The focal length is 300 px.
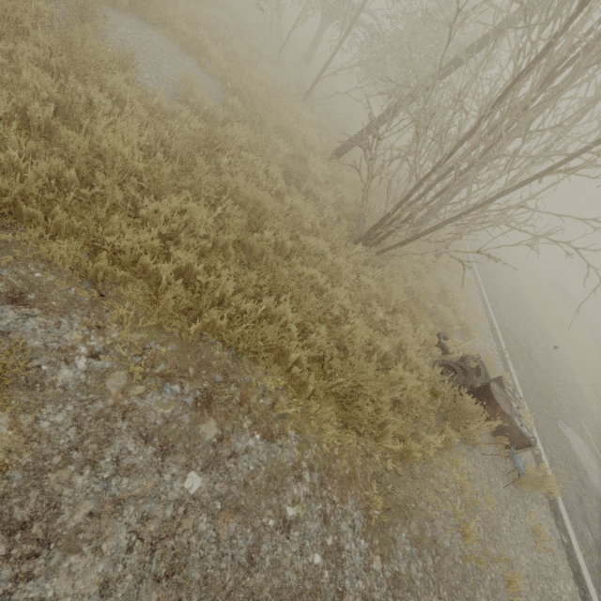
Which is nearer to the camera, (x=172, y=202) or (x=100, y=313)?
(x=100, y=313)

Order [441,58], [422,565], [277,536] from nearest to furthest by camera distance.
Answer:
1. [277,536]
2. [422,565]
3. [441,58]

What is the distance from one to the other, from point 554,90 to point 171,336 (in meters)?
10.1

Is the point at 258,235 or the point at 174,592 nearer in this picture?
the point at 174,592

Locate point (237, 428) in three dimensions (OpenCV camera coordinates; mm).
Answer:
(-655, 1324, 3104)

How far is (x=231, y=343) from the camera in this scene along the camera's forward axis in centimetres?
348

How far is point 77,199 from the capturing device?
3439 mm

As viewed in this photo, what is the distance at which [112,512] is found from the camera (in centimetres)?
219

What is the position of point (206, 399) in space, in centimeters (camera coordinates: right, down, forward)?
(-96, 101, 307)

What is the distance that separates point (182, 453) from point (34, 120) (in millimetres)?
3911

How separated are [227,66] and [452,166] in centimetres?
624

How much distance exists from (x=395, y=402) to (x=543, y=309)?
71.2ft

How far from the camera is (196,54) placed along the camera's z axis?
8109 millimetres

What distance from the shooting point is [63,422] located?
7.54 ft

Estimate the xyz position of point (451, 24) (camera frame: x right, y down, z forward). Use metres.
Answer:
(2.22, -4.06, 4.43)

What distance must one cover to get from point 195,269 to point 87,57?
345cm

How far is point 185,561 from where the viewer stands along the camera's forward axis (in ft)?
7.51

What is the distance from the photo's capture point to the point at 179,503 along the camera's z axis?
246 centimetres

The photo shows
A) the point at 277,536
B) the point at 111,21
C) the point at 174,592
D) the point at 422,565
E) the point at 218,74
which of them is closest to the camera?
the point at 174,592

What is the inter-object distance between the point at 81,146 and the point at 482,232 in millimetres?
24052

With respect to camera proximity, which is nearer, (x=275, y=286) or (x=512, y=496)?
(x=275, y=286)

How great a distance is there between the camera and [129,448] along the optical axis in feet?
8.07

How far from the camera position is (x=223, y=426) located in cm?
303
